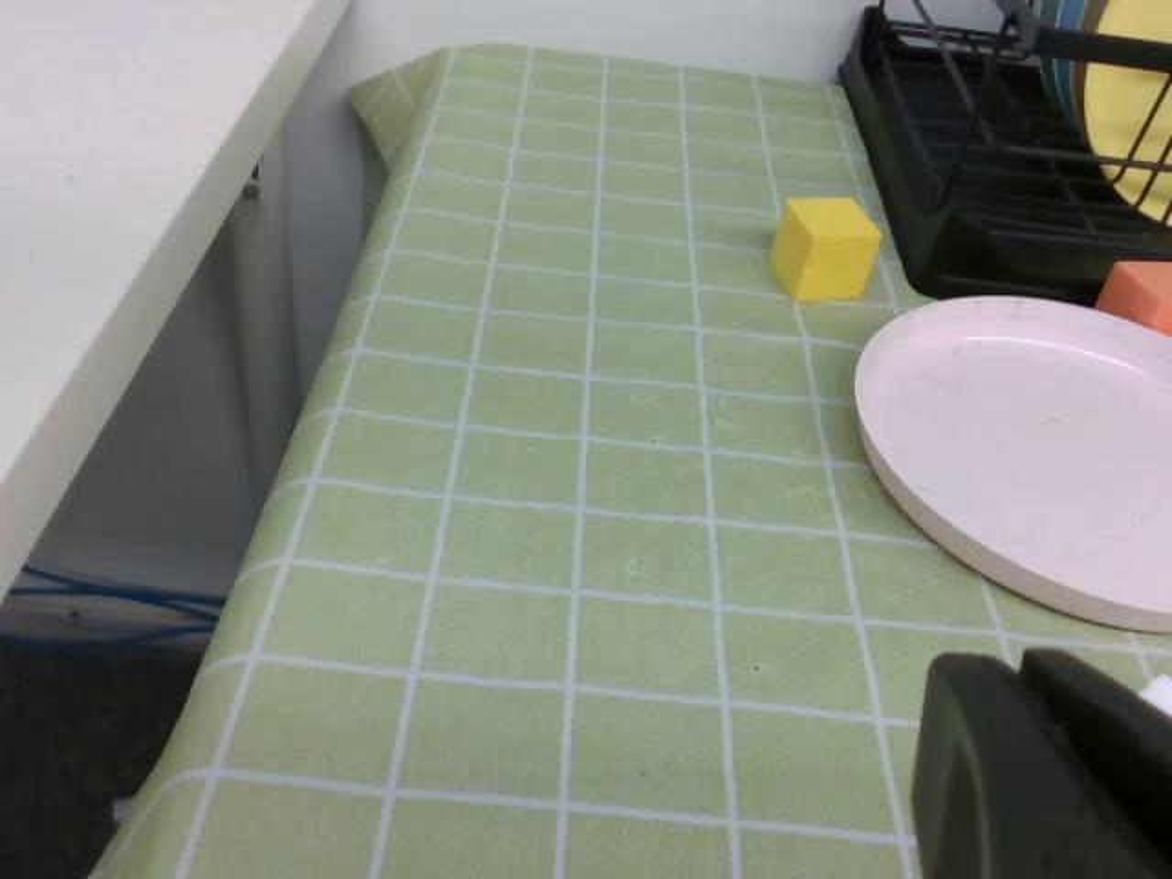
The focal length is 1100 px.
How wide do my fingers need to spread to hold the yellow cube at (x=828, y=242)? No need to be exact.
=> ~5 centimetres
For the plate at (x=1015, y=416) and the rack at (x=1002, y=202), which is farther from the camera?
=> the rack
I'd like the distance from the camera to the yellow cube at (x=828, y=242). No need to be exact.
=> ~53 centimetres
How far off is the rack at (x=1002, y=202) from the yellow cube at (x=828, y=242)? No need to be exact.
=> ~13 centimetres
